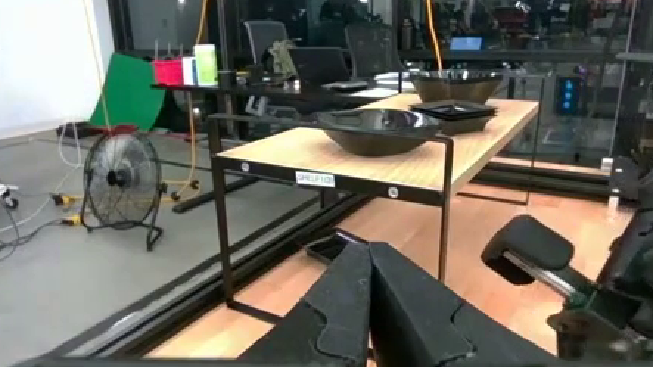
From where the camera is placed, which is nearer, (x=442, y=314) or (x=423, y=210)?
(x=442, y=314)

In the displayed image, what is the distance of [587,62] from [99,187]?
3201 mm

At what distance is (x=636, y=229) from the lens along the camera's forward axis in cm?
29.2

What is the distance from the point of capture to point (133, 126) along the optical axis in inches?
194.77

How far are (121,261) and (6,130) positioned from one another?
2.827m

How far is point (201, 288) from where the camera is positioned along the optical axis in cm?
44.5

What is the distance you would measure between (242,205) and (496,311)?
2.540m

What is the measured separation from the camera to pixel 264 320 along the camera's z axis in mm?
423

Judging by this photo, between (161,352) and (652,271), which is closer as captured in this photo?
(652,271)

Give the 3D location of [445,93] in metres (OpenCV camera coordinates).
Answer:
(0.148, -0.112, 0.593)

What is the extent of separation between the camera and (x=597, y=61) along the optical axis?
10.322 feet

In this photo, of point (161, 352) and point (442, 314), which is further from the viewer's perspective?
point (161, 352)

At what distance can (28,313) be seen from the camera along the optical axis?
2039mm

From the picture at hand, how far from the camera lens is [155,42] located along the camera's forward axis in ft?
15.511

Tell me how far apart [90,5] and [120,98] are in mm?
949

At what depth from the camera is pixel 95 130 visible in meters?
5.113

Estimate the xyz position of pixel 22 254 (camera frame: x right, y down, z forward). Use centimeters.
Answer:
(-166.5, 38.9, 258.5)

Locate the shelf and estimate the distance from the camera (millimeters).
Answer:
(364,168), 355 millimeters
